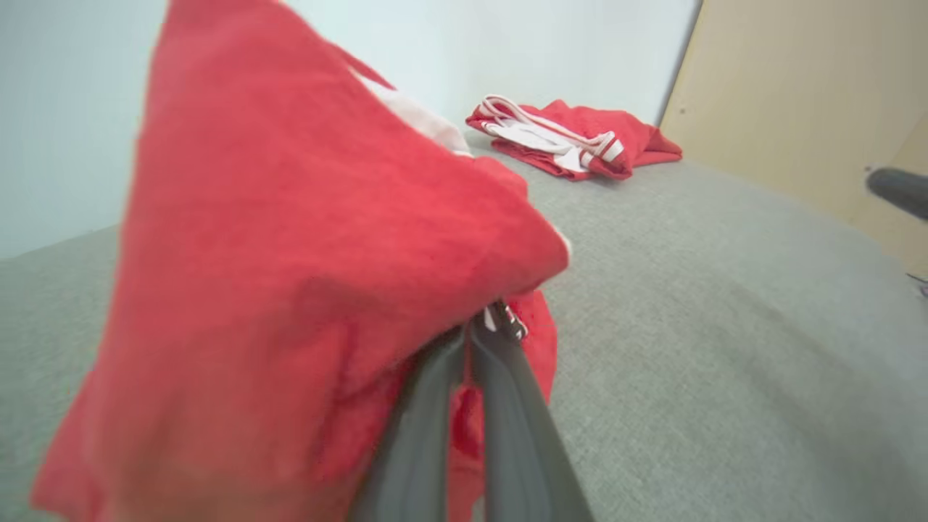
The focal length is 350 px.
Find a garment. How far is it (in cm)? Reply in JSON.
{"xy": [581, 142], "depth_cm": 31.0}
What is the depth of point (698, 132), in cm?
105.7
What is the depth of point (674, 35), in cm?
93.6
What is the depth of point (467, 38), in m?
0.541
